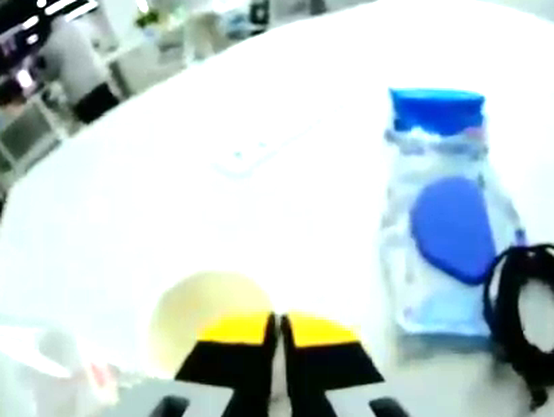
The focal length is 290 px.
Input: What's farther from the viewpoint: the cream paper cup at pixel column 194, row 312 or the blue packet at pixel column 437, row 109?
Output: the blue packet
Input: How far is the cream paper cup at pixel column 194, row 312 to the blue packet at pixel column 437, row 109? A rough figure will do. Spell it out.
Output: thirty-three centimetres
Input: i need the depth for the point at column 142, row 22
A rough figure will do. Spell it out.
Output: two hundred forty-seven centimetres
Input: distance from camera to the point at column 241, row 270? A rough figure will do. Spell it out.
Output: twenty-four centimetres
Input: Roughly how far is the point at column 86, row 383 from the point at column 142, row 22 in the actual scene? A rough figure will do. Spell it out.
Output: three hundred fifty-two centimetres
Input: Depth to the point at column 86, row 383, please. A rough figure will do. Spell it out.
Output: eight centimetres
